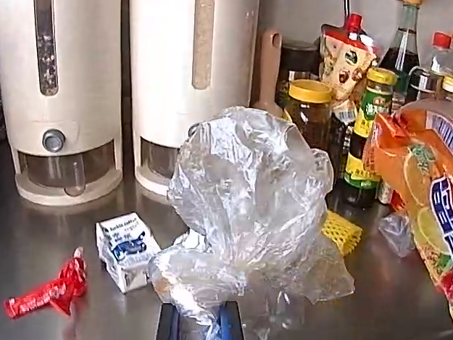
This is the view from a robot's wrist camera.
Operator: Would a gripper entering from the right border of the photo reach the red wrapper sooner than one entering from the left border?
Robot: no
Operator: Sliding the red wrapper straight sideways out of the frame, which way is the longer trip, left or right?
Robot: right
